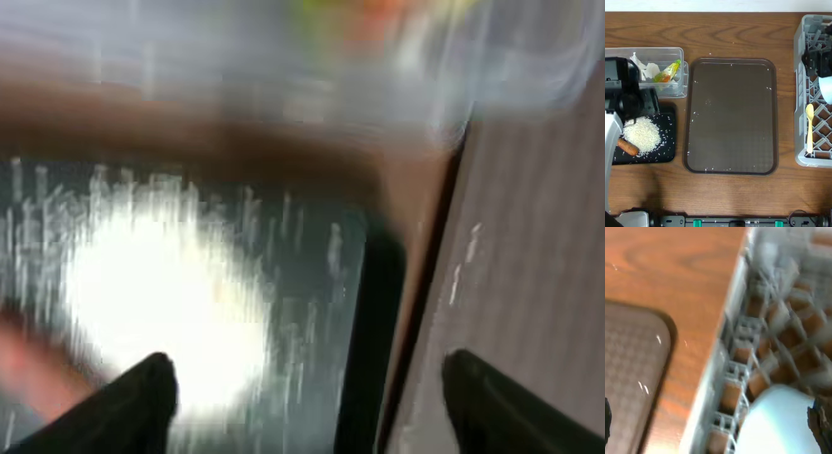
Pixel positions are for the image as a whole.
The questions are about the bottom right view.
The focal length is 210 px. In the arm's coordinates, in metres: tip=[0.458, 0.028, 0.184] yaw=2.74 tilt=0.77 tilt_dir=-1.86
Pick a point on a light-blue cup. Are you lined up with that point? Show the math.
Light-blue cup: at (778, 422)
Where the gripper would land if it went straight down: (722, 412)
Offset right in the picture ≈ 0.047 m
Offset up in the picture ≈ -0.006 m
Picture right, in the arm's axes = (cos(yaw), sin(yaw)) = (cos(2.74), sin(2.74)) = (-0.920, 0.391)
Picture up, in the arm's axes = (-sin(yaw), cos(yaw)) = (-0.391, -0.920)
Move = offset right × picture right + offset up × picture up = 0.047 × (-0.920, 0.391) + (-0.006) × (-0.391, -0.920) = (-0.041, 0.024) m
New position = tip + move = (0.458, 0.028) + (-0.041, 0.024) = (0.417, 0.052) m
Distance to move = √((-0.041)² + 0.024²) = 0.048 m
Lined up (within 0.02 m)? 0.048 ≥ 0.02, so no
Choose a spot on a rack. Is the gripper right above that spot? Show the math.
Rack: at (804, 322)
Where the gripper would land if it went straight down: (722, 412)
Offset right in the picture ≈ 0.114 m
Offset up in the picture ≈ 0.119 m
Picture right, in the arm's axes = (cos(yaw), sin(yaw)) = (cos(2.74), sin(2.74)) = (-0.920, 0.391)
Picture up, in the arm's axes = (-sin(yaw), cos(yaw)) = (-0.391, -0.920)
Move = offset right × picture right + offset up × picture up = 0.114 × (-0.920, 0.391) + 0.119 × (-0.391, -0.920) = (-0.151, -0.065) m
New position = tip + move = (0.458, 0.028) + (-0.151, -0.065) = (0.307, -0.037) m
Distance to move = √((-0.151)² + (-0.065)²) = 0.164 m
Lined up (within 0.02 m)? 0.164 ≥ 0.02, so no
